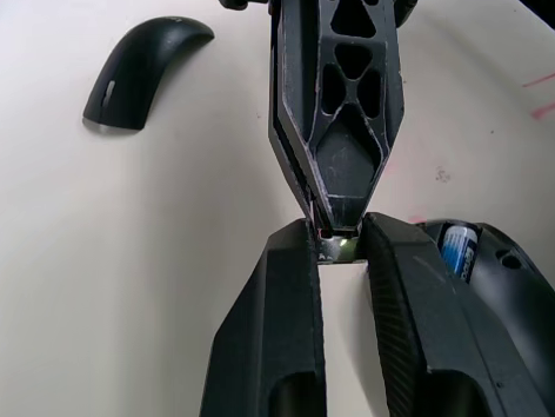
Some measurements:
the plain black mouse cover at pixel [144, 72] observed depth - 32 cm
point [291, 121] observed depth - 10 cm
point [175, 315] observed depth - 22 cm
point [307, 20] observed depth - 11 cm
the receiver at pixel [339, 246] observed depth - 10 cm
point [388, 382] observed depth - 8 cm
